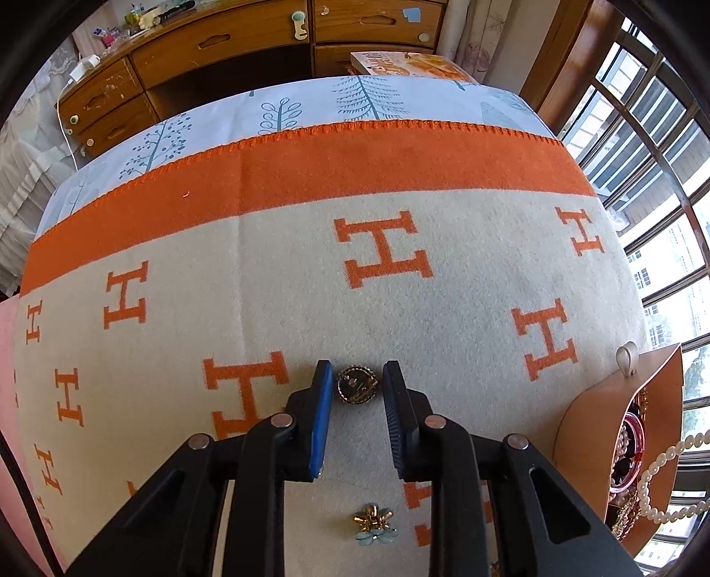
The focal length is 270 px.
depth reading for the point at (297, 288) - 5.6 inches
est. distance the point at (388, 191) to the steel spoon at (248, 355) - Not found
blue-and-gold flower clip in view - Yes
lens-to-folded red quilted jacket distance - Not in frame
round gold-rimmed brooch (x, y) - (357, 386)
